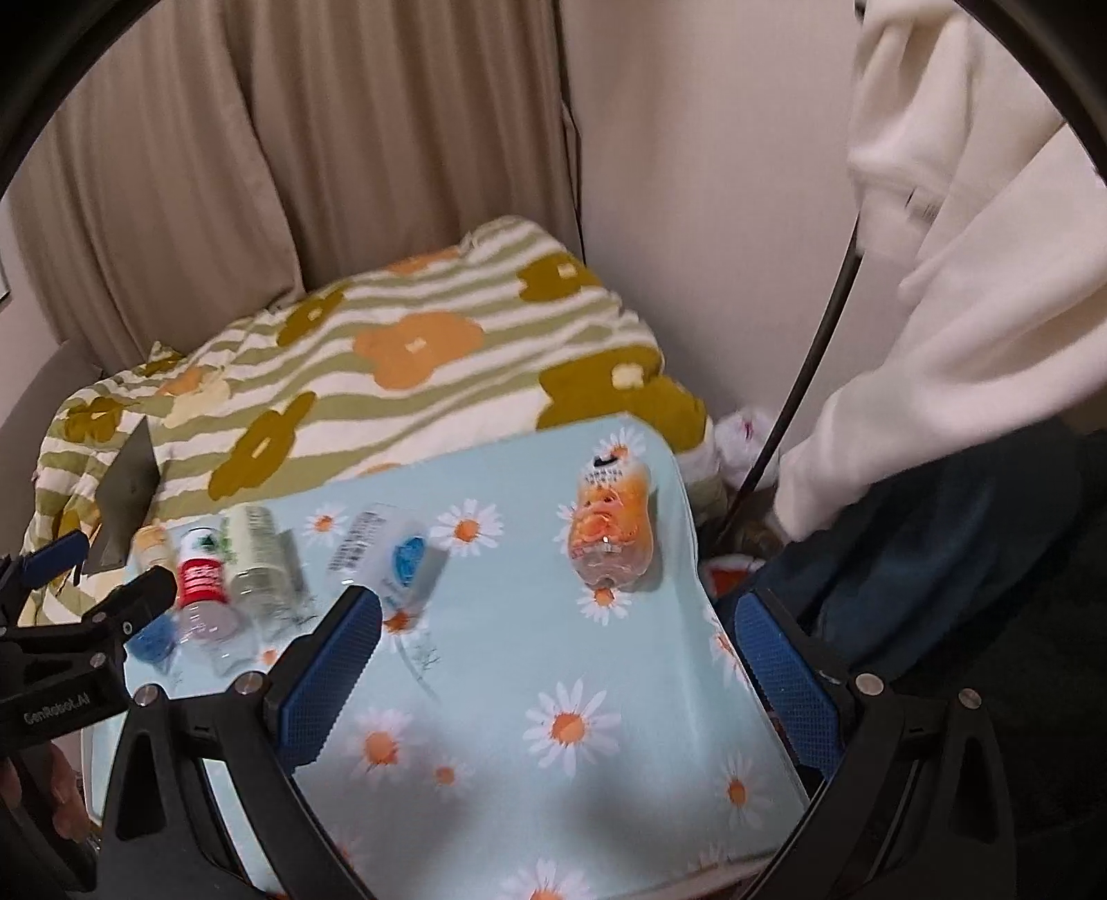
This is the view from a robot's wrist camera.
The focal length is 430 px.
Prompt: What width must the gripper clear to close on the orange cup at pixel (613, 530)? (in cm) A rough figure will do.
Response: 5 cm, roughly.

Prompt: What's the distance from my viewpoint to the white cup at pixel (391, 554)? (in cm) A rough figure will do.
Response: It's roughly 29 cm from the lens.

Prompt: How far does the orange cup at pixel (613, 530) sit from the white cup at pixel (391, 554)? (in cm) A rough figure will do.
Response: Around 16 cm, point to point.

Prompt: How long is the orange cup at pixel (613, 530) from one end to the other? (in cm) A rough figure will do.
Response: 10 cm.

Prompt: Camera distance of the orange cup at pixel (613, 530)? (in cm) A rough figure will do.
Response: About 28 cm.

